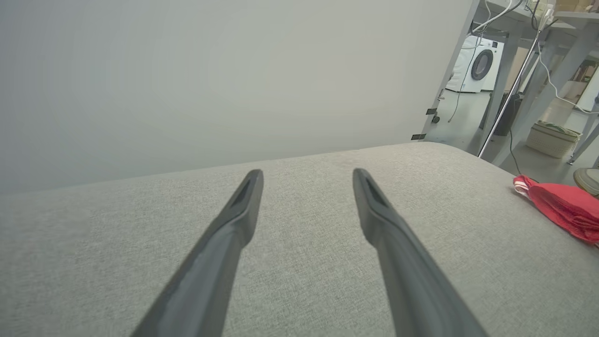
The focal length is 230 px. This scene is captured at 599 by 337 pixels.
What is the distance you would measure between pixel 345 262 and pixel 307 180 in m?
0.143

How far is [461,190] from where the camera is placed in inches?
14.29

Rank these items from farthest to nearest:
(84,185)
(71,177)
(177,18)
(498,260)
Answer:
(71,177) → (177,18) → (84,185) → (498,260)

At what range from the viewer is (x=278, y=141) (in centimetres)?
62.1

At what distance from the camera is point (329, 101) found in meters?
0.610

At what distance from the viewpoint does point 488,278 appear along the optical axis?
0.223 metres

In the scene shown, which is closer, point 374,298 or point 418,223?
point 374,298

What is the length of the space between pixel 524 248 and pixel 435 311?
0.331m

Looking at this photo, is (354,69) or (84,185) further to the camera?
(354,69)

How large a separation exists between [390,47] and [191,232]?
619mm

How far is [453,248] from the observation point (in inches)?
9.92

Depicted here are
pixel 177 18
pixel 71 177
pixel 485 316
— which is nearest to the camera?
pixel 485 316

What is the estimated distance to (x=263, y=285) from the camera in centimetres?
19.2

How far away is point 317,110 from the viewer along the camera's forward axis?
61.1 centimetres

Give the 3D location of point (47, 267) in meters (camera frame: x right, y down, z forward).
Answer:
(-0.216, 0.092, 0.182)

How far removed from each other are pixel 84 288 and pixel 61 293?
0.017 m

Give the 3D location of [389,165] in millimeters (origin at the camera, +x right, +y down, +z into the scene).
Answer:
(164, 9, 415)

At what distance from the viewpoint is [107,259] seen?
0.645ft

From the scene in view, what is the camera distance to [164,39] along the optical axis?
0.423m

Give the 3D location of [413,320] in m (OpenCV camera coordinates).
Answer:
(0.027, 0.038, 0.053)

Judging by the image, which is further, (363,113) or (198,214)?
(363,113)

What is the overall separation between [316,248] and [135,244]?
0.174 m
